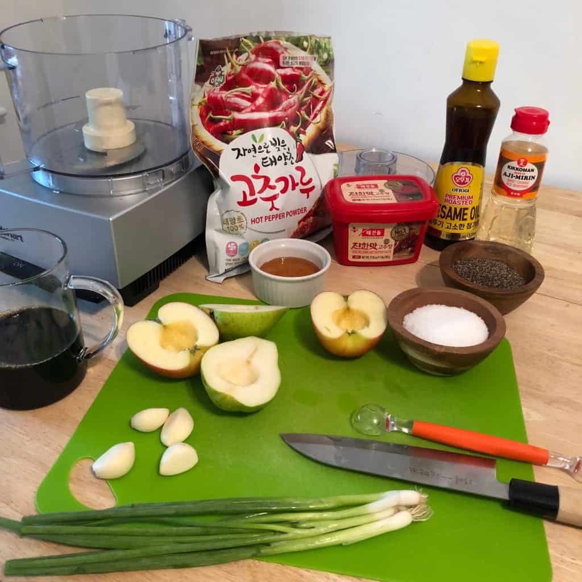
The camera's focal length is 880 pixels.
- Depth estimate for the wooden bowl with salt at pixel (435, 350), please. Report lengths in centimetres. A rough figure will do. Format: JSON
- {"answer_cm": 77}
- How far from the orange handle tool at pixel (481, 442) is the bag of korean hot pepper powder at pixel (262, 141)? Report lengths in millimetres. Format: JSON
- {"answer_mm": 382}
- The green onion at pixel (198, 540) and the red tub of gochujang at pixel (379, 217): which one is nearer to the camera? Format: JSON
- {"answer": "green onion"}
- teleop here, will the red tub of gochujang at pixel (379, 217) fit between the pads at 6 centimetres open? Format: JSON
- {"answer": false}
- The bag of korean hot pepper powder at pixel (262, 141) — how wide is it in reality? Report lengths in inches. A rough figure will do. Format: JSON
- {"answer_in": 6}
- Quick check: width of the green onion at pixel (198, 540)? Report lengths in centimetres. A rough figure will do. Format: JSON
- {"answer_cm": 5}
